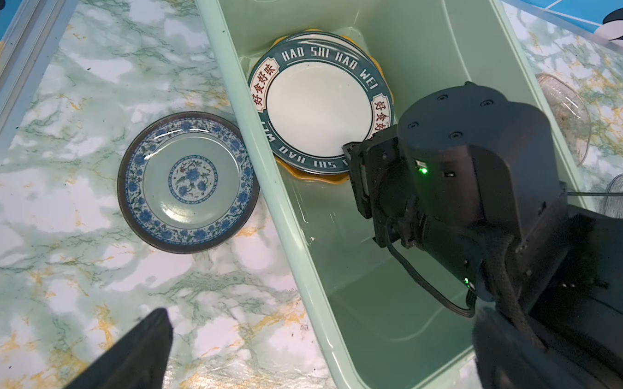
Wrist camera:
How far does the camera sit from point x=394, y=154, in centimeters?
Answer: Point x=394, y=154 sits about 24.7 centimeters away.
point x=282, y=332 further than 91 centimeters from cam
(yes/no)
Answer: No
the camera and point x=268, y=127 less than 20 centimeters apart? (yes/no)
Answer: No
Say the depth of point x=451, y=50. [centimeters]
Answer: 31.4 centimeters or so.
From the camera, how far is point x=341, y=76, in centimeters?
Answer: About 39.9 centimeters from the camera.
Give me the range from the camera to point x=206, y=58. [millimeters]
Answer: Somewhere near 387 millimeters.
